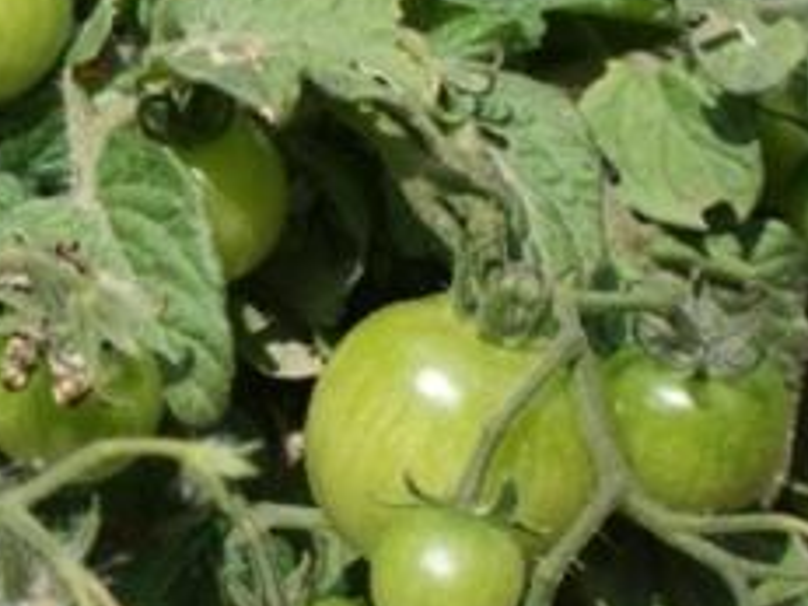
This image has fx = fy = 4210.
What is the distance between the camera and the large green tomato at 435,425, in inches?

30 inches

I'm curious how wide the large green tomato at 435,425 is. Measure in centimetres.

5 centimetres

